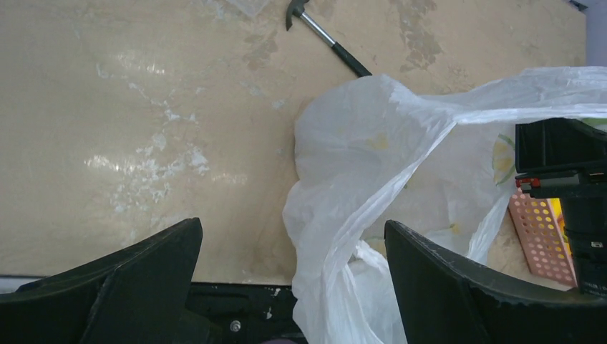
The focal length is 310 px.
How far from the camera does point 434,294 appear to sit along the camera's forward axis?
9.0cm

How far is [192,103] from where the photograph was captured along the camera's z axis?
390 millimetres

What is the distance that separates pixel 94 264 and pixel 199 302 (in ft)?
1.039

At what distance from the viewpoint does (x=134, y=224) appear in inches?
14.00

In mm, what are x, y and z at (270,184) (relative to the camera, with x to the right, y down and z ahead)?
(-51, 14, 424)

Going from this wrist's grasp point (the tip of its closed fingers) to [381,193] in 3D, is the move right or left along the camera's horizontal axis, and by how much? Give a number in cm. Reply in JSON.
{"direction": "right", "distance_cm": 5.6}

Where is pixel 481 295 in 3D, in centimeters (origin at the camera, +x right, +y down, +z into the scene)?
(4.0, 2.8, 7.0)

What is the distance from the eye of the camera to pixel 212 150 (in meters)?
0.396

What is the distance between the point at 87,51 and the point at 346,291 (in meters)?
0.382

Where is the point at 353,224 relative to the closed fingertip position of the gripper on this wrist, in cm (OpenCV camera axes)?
(3.8, 0.9, 5.7)

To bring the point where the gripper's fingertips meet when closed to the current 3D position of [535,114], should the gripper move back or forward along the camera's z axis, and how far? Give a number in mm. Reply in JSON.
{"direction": "forward", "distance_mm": 41}

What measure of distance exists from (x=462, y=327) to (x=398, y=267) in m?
0.049

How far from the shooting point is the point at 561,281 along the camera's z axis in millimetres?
575

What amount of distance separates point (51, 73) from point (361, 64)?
401mm

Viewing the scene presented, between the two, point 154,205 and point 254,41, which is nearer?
point 154,205

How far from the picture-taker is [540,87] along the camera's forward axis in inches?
7.99

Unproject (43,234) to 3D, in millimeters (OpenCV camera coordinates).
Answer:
(-280, 63, 321)

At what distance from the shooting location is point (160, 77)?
1.238ft

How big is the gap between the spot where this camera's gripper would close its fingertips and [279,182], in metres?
0.283

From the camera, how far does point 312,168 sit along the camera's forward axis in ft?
1.198

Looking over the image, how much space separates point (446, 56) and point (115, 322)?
64.3 centimetres

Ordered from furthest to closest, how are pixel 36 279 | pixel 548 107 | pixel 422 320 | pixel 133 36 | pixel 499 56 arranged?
pixel 499 56
pixel 133 36
pixel 36 279
pixel 548 107
pixel 422 320

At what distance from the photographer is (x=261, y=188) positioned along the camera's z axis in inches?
16.48

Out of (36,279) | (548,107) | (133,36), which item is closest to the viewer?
(548,107)

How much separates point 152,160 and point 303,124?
190 mm

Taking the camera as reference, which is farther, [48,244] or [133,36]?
[133,36]

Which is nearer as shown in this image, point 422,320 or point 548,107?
point 422,320
